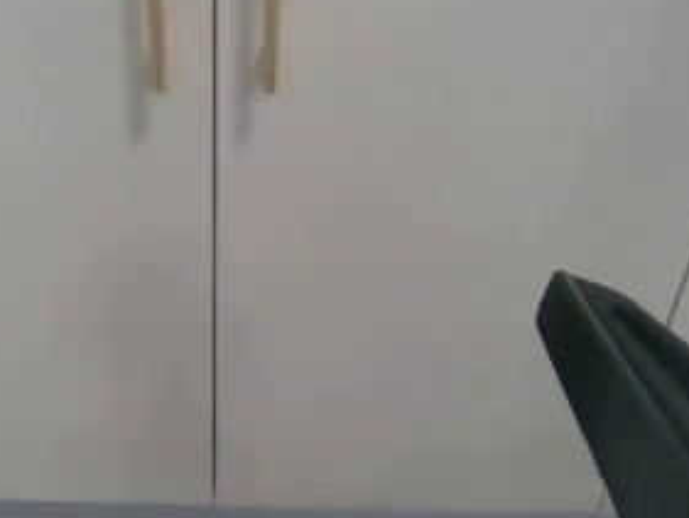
real distance the spot at (518, 492) to the double cabinet doors @ (214, 160) = 49 cm
depth to the double cabinet doors @ (214, 160) = 64 cm
nearest to cam (the spot at (518, 492)|the spot at (79, 271)) = the spot at (79, 271)
